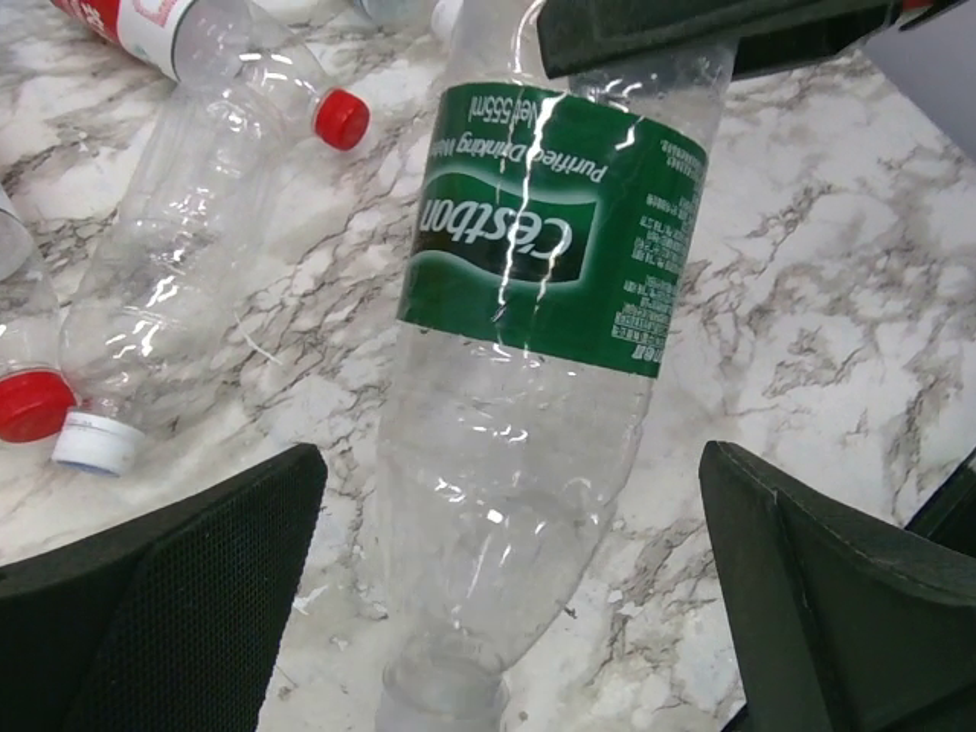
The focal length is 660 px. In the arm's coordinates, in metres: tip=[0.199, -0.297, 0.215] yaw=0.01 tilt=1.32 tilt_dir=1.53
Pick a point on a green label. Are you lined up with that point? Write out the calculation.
Green label: at (561, 194)
Spot straight below the gripper: (510, 456)
Gap right in the image: about 0.003 m
Gap up in the image: about 0.046 m
Image right, in the arm's axes = (cos(yaw), sin(yaw)) = (cos(0.01), sin(0.01)) = (1.000, 0.010)
Image up, in the arm's axes = (-sin(yaw), cos(yaw)) = (-0.010, 1.000)
Move = gap right * image right + gap up * image up = 0.003 * (1.000, 0.010) + 0.046 * (-0.010, 1.000) = (0.003, 0.046) m
Goal = tip + move = (0.199, -0.297) + (0.003, 0.046) = (0.202, -0.251) m
Distance to move = sqrt(0.003^2 + 0.046^2) = 0.046 m
Lined up (within 0.02 m)? 0.046 >= 0.02, so no
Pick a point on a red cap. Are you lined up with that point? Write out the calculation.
Red cap: at (26, 400)
Spot straight below the gripper: (510, 456)
Gap right in the image: about -0.181 m
Gap up in the image: about 0.063 m
Image right, in the arm's axes = (cos(yaw), sin(yaw)) = (cos(0.01), sin(0.01)) = (1.000, 0.010)
Image up, in the arm's axes = (-sin(yaw), cos(yaw)) = (-0.010, 1.000)
Move = gap right * image right + gap up * image up = -0.181 * (1.000, 0.010) + 0.063 * (-0.010, 1.000) = (-0.182, 0.061) m
Goal = tip + move = (0.199, -0.297) + (-0.182, 0.061) = (0.017, -0.236) m
Distance to move = sqrt((-0.182)^2 + 0.061^2) = 0.192 m
Lined up (within 0.02 m)? 0.192 >= 0.02, so no
